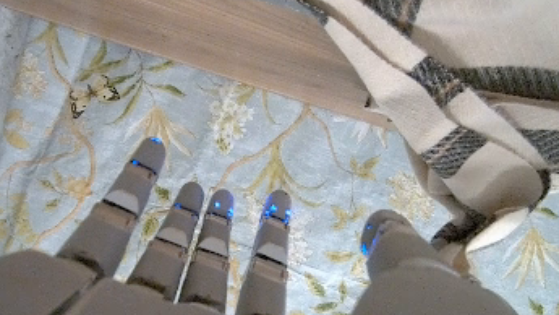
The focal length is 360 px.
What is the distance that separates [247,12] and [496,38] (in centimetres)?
23.0

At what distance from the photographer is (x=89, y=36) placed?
1.923 ft

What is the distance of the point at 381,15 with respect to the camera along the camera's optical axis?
0.286 meters

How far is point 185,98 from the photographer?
603 mm

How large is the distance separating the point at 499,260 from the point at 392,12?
55.6 centimetres

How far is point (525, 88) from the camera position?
30.4 centimetres

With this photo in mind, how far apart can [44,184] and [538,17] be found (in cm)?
62.6

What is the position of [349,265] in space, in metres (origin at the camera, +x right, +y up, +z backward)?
(0.118, -0.173, -0.620)

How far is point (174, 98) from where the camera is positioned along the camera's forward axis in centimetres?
60.0

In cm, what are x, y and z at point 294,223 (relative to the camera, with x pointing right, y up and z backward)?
(2.3, -10.5, -61.2)

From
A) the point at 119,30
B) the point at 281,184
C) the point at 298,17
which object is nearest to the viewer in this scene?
the point at 298,17

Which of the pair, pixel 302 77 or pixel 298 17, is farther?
pixel 302 77

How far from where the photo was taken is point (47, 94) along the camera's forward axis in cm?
56.6

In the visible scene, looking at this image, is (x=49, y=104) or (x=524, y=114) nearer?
(x=524, y=114)

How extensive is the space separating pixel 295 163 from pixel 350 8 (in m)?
0.352

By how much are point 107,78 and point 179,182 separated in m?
0.195

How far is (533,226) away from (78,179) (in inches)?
31.09

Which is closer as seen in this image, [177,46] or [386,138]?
[177,46]

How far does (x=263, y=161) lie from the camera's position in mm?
614

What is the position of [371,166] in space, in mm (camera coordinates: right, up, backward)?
(154, -19, -649)

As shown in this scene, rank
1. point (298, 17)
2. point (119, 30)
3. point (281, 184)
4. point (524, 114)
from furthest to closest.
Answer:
point (281, 184) > point (119, 30) > point (298, 17) > point (524, 114)

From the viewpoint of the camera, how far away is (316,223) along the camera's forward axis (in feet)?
2.031

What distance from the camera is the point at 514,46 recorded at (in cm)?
27.9
